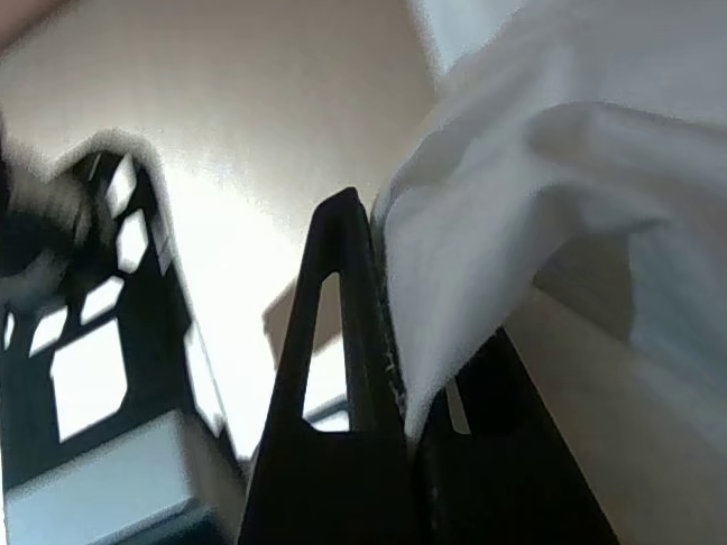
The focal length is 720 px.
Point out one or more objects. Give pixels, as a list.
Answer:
- white duvet (674, 120)

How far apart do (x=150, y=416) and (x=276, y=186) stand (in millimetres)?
881

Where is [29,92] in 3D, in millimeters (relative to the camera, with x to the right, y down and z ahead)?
(-886, -477, 1868)

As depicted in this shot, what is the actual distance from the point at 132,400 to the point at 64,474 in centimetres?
5.8

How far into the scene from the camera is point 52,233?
1.565ft

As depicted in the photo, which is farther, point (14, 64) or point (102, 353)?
point (14, 64)

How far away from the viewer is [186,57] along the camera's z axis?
153.4cm

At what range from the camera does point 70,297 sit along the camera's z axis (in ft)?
1.610

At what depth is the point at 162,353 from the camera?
0.446 m

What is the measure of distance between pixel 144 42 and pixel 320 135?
0.652m

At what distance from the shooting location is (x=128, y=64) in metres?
1.646

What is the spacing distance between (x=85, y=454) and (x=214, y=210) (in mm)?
946

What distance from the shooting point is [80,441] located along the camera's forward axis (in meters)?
0.434

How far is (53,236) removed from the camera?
18.82 inches

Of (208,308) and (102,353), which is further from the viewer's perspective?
(208,308)

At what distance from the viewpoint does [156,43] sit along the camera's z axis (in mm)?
1609

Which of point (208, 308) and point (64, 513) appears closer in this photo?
point (64, 513)

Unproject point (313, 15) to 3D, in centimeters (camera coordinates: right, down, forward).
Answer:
(-9.7, -48.9, 136.0)
